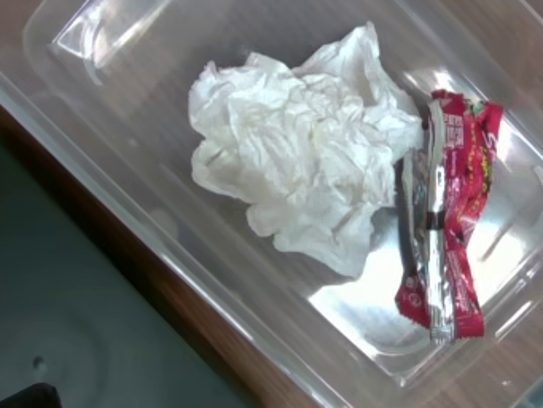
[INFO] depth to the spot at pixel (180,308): 32cm
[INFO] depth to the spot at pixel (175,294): 32cm
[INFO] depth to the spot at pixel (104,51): 31cm
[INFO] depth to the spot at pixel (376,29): 30cm
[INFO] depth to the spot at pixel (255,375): 32cm
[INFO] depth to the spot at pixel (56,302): 32cm
